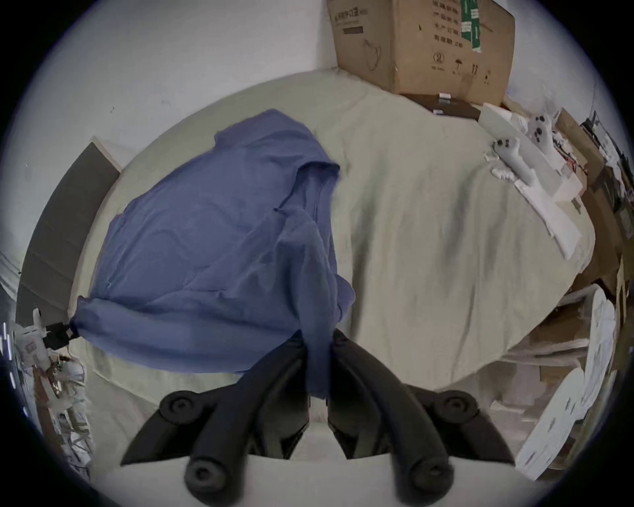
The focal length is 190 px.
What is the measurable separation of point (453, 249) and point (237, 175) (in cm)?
30.3

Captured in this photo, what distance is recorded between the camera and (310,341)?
9.0cm

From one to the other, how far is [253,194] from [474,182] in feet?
1.030

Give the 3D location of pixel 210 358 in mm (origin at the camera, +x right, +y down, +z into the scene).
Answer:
(-103, 101, 145)

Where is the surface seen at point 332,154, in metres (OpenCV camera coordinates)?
(0.023, -0.149, 0.255)

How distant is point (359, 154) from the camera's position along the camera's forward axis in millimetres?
247

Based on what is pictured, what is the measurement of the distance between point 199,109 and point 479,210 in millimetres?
1213

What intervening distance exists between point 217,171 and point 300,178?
160 mm

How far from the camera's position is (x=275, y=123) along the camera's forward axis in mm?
308

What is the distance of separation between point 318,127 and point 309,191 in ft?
0.604

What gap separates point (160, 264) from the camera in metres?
0.207

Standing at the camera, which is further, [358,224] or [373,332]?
[358,224]

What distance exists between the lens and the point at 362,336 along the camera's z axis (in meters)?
0.143

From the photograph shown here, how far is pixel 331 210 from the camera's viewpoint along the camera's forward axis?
0.209 meters

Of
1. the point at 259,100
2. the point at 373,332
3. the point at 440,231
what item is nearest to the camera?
the point at 373,332

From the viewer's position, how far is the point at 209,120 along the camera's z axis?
488 millimetres

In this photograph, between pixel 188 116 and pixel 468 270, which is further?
pixel 188 116

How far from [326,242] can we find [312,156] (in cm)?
13.4

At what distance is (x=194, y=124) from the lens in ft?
1.716

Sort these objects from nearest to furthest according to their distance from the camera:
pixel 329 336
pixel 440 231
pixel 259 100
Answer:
pixel 329 336
pixel 440 231
pixel 259 100

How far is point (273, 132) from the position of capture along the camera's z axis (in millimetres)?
286

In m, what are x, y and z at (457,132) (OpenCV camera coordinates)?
(0.285, -0.248, 0.256)

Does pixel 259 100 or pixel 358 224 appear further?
pixel 259 100
